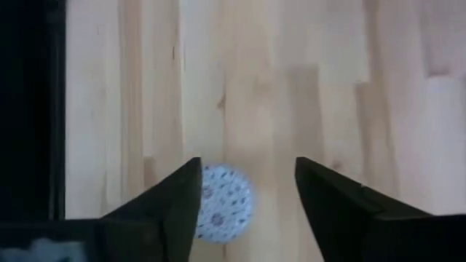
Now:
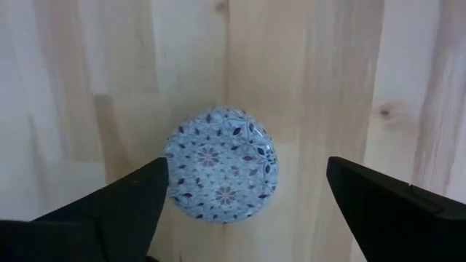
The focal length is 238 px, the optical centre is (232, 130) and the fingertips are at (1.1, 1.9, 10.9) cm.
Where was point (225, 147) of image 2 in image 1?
[216, 185]
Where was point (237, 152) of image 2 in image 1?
[223, 189]
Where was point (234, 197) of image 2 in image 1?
[222, 221]
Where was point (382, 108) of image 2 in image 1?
[333, 165]
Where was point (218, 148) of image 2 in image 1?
[212, 186]
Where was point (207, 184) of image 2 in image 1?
[206, 211]
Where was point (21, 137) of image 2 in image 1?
[96, 185]
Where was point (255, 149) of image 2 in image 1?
[234, 187]
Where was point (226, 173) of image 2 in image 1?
[217, 203]
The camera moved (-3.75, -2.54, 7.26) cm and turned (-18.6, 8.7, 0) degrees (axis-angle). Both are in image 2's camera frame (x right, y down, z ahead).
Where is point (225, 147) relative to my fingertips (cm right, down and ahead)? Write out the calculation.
Match in image 1: (216, 185)
Lens distortion: small
Without the rotation = (216, 185) rotated by (18.6, -8.7, 0) degrees = (179, 107)
Disparity in x = 179 - 225 = -46 px
Pixels from centre = 179 - 232 = -53 px
Depth = (focal length × move right - pixels from centre × move ahead) / disparity = (238 × (-3.75) - (-53) × 7.26) / (-46) = (-892.5 - (-384.78)) / (-46) = -507.72 / (-46) = 11.0 cm
Right of the camera = (x - centre x) × depth / focal length = (225 - 232) × 11.0 / 238 = -0.3 cm
Down from the camera = (y - centre y) × depth / focal length = (147 - 130) × 11.0 / 238 = 0.8 cm
From the fingertips = (right, down, depth) - fingertips = (-0.3, 0.8, 11.0) - (1.1, 1.9, 10.9) = (-1.4, -1.1, 0.1) cm
Is that point where the fingertips would close? yes
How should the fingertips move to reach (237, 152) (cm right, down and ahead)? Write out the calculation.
Match in image 1: (223, 189)
Lens distortion: small
Without the rotation = (223, 189) rotated by (18.6, -8.7, 0) degrees = (187, 111)
Disparity in x = 187 - 237 = -50 px
Pixels from centre = 187 - 232 = -45 px
Depth = (focal length × move right - pixels from centre × move ahead) / disparity = (238 × (-3.75) - (-45) × 7.26) / (-50) = (-892.5 - (-326.7)) / (-50) = -565.8 / (-50) = 11.3 cm
Right of the camera = (x - centre x) × depth / focal length = (237 - 232) × 11.3 / 238 = 0.2 cm
Down from the camera = (y - centre y) × depth / focal length = (152 - 130) × 11.3 / 238 = 1.0 cm
From the fingertips = (right, down, depth) - fingertips = (0.2, 1.0, 11.3) - (1.1, 1.9, 10.9) = (-0.9, -0.9, 0.4) cm
Is that point where the fingertips would close? maybe
